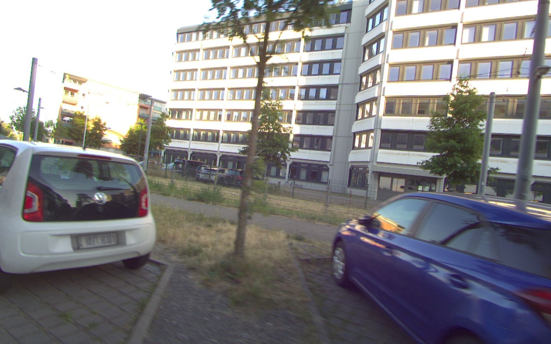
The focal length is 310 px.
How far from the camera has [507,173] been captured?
2552cm

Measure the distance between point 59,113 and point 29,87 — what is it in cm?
5794

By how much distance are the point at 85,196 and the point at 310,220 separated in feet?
22.7

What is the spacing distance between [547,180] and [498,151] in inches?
199

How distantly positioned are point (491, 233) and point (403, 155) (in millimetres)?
29069

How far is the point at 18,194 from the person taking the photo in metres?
2.91

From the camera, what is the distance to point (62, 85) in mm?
67439

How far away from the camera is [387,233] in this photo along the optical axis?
128 inches

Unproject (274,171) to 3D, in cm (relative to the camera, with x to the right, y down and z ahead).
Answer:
(-10, -1, 4352)

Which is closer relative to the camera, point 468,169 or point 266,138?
point 468,169

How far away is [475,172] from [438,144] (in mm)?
2493

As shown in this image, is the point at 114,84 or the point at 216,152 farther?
the point at 114,84

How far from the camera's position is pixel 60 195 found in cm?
307

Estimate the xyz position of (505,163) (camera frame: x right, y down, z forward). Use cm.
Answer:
(1897, -65, 2538)

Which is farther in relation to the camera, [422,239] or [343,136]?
[343,136]

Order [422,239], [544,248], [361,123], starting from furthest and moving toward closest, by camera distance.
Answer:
[361,123], [422,239], [544,248]

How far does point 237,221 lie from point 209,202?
408 centimetres

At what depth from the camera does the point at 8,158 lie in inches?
126

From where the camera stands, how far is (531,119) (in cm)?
767

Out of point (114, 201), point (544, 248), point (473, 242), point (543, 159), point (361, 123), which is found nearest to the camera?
point (544, 248)

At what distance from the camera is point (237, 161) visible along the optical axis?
46.5 meters

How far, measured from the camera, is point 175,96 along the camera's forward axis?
52987 mm

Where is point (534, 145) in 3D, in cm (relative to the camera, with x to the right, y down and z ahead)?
(643, -64, 764)
